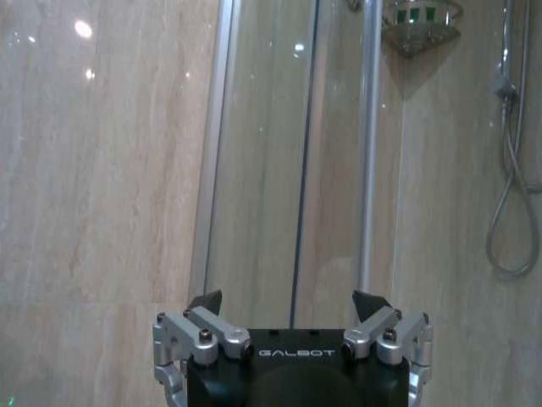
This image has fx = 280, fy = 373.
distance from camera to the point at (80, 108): 58.8 cm
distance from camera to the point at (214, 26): 74.8 cm
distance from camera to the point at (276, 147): 49.2 cm
